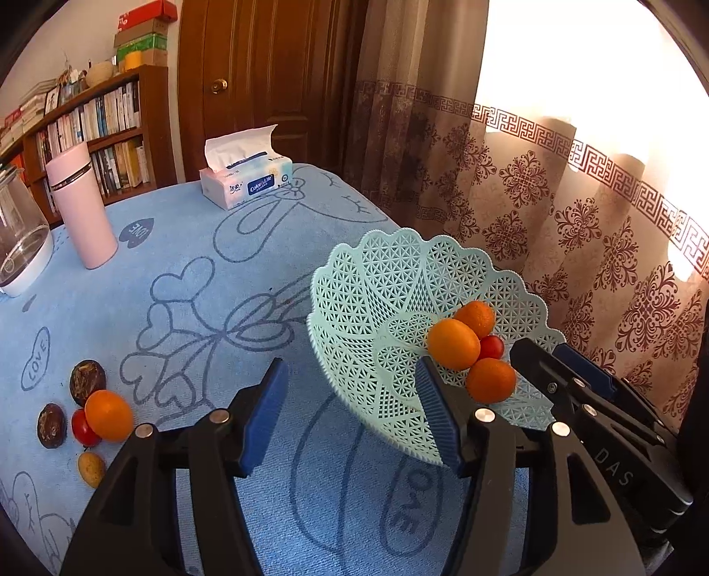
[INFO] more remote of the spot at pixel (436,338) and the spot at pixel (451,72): The spot at pixel (451,72)
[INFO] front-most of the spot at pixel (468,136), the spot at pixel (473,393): The spot at pixel (473,393)
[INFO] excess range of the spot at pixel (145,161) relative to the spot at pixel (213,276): 20.4 inches
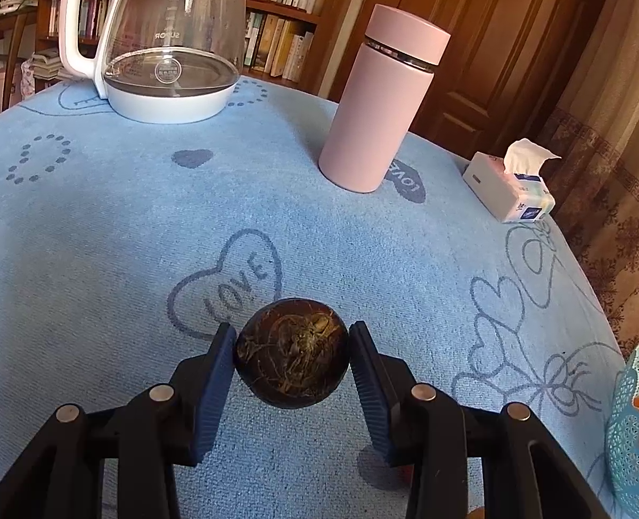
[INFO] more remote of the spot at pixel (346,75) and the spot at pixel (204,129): The spot at pixel (346,75)
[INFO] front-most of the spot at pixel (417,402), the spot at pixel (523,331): The spot at pixel (417,402)
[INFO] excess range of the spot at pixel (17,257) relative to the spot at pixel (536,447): 2.7 inches
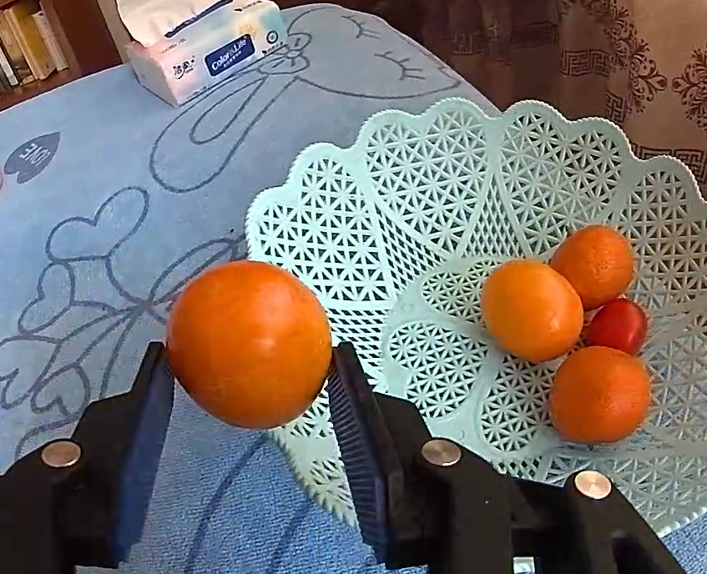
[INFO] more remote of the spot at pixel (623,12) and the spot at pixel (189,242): The spot at pixel (623,12)
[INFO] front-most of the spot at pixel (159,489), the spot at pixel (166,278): The spot at pixel (159,489)
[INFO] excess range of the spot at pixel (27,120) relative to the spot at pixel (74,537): 14.5 inches
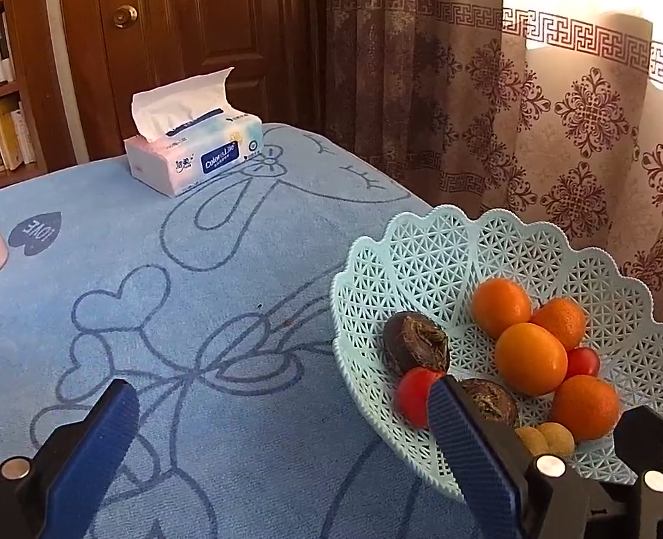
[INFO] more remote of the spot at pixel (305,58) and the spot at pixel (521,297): The spot at pixel (305,58)
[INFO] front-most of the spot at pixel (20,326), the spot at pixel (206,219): The spot at pixel (20,326)
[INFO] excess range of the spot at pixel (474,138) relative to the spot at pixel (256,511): 27.9 inches
